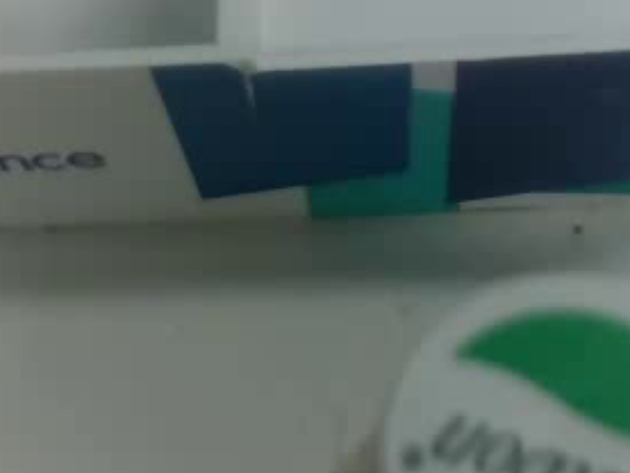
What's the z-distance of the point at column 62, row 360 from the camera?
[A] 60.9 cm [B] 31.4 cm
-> B
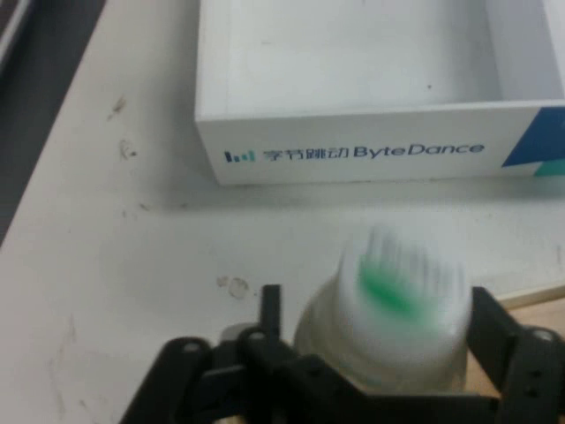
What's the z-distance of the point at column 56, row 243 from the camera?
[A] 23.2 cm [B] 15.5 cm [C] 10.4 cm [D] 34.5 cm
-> D
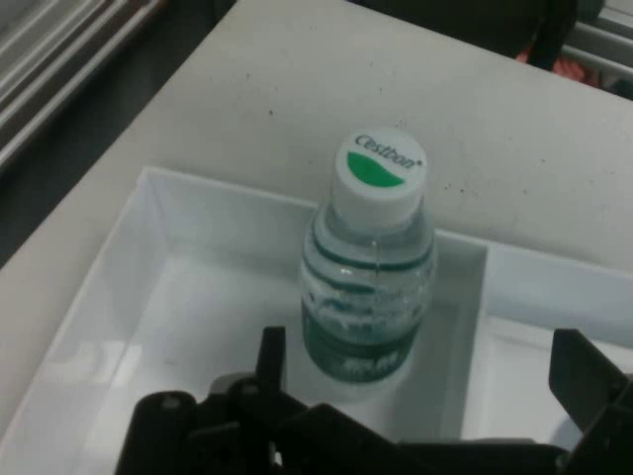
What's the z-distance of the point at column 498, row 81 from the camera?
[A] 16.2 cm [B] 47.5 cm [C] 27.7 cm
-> B
